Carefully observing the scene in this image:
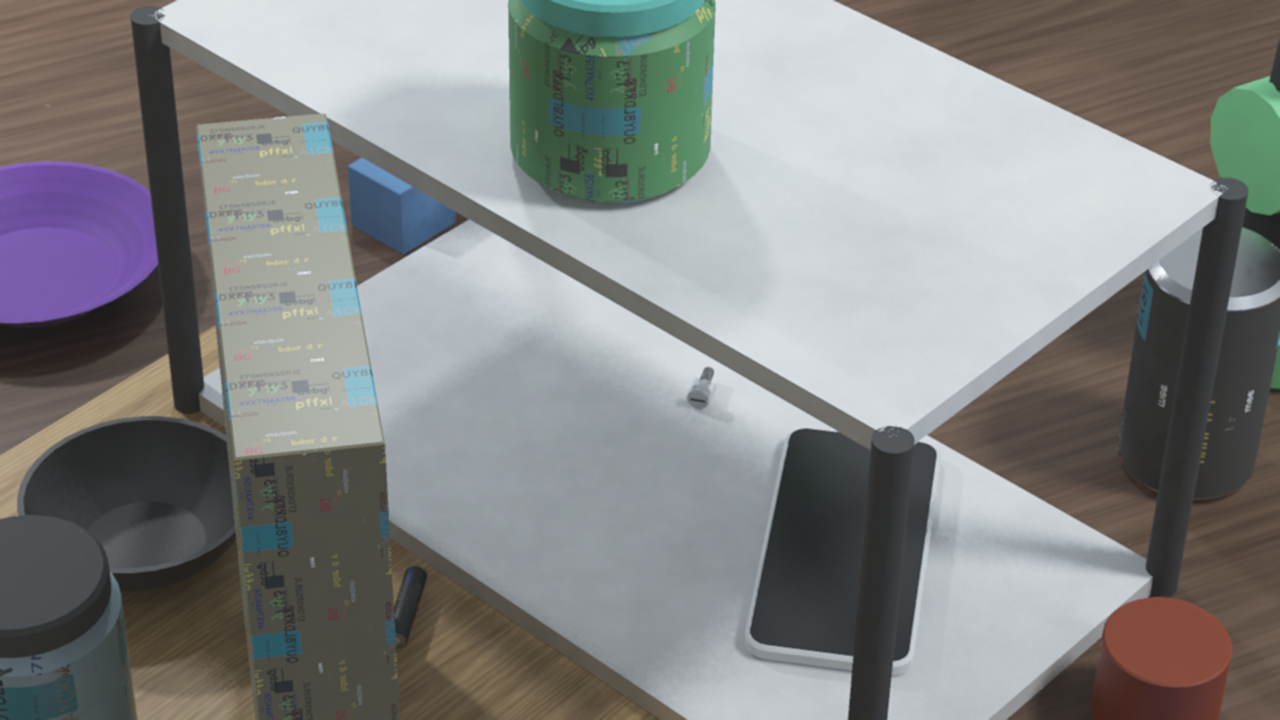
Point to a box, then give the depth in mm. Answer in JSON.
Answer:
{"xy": [299, 424], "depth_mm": 988}

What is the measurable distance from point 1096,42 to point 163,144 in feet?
2.045

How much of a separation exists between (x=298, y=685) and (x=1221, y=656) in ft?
1.351

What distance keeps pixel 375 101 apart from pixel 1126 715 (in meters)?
0.415

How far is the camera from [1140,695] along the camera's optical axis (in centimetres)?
121.6

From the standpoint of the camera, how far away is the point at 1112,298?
1.494 m

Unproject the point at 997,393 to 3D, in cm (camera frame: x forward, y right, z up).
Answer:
(143.1, 17.8, -1.7)

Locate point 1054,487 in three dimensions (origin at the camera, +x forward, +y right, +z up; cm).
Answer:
(137.6, 19.9, -6.1)

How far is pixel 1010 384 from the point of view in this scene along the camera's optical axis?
4.714 ft

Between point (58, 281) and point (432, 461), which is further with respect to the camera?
point (58, 281)

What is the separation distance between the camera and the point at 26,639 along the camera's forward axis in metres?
1.083

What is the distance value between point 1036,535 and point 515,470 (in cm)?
24.7

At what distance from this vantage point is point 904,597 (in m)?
1.286

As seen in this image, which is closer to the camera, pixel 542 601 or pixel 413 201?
pixel 542 601

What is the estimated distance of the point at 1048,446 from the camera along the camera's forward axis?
4.592 feet

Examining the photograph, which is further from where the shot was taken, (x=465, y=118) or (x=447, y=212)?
(x=447, y=212)

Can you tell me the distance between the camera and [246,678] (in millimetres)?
1267

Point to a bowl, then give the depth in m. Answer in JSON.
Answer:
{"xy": [140, 495], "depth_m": 1.352}

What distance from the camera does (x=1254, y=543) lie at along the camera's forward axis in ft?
4.418
